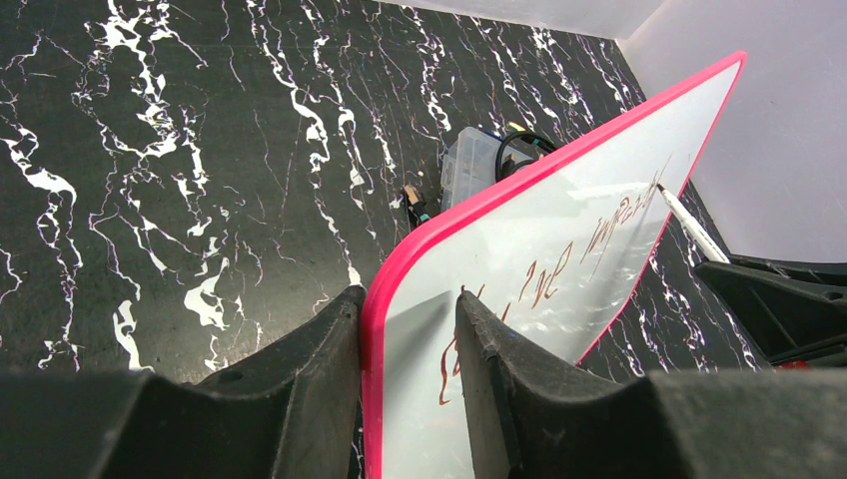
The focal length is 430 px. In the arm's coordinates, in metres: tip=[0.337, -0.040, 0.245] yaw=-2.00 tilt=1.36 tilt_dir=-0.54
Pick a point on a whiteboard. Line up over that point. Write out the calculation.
Whiteboard: at (545, 243)
Spot straight below the gripper: (408, 295)
Gap right in the picture: about 0.072 m
Gap up in the picture: about 0.039 m
Picture right, in the arm's axes = (cos(yaw), sin(yaw)) = (cos(-2.00), sin(-2.00)) = (-0.416, -0.909)
Picture up, in the arm's axes = (-sin(yaw), cos(yaw)) = (0.909, -0.416)
Move = gap right * picture right + gap up * picture up = 0.072 * (-0.416, -0.909) + 0.039 * (0.909, -0.416) = (0.005, -0.082) m
Target = tip + move = (0.337, -0.040) + (0.005, -0.082) = (0.342, -0.122) m
Length of the move = sqrt(0.005^2 + (-0.082)^2) = 0.082 m
Lined up before moving (within 0.02 m)? 0.082 >= 0.02, so no
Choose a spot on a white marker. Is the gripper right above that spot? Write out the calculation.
White marker: at (689, 224)
Spot straight below the gripper: (408, 295)
Gap right in the picture: about 0.258 m
Gap up in the picture: about 0.110 m
Picture right, in the arm's axes = (cos(yaw), sin(yaw)) = (cos(-2.00), sin(-2.00)) = (-0.416, -0.909)
Picture up, in the arm's axes = (-sin(yaw), cos(yaw)) = (0.909, -0.416)
Move = gap right * picture right + gap up * picture up = 0.258 * (-0.416, -0.909) + 0.110 * (0.909, -0.416) = (-0.007, -0.280) m
Target = tip + move = (0.337, -0.040) + (-0.007, -0.280) = (0.330, -0.320) m
Length of the move = sqrt((-0.007)^2 + (-0.280)^2) = 0.280 m
Lined up (within 0.02 m)? 0.280 >= 0.02, so no
